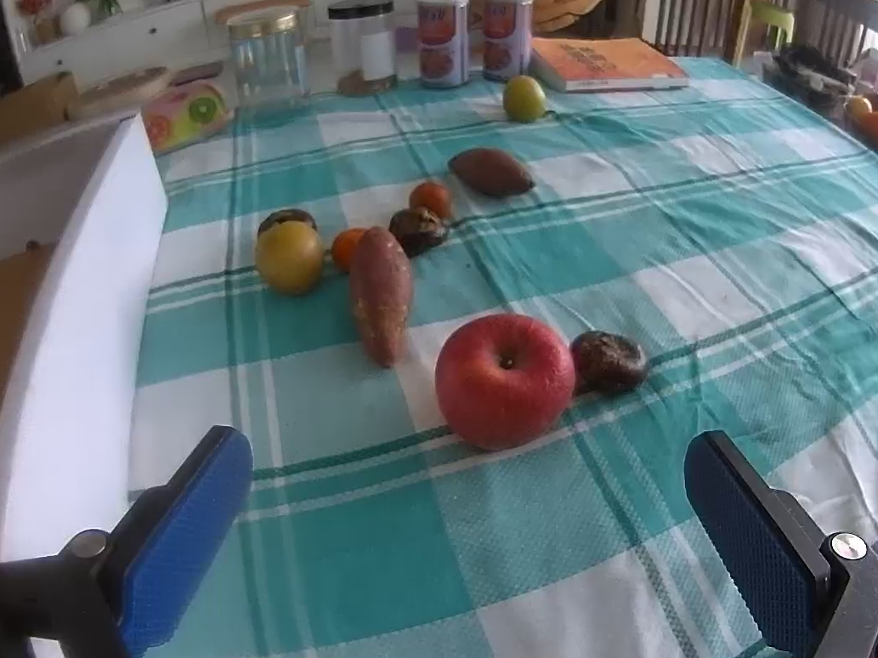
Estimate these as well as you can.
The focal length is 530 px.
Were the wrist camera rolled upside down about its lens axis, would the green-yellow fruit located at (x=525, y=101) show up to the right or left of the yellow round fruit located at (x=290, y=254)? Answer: Left.
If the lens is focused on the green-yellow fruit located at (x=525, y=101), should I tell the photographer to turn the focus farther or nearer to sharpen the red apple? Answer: Nearer.
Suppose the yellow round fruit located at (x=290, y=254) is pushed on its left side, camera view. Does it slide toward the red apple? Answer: Yes.
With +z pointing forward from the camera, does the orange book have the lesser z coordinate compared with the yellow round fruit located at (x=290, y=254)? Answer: No.
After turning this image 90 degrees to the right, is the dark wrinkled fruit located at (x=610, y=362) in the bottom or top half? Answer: Bottom.
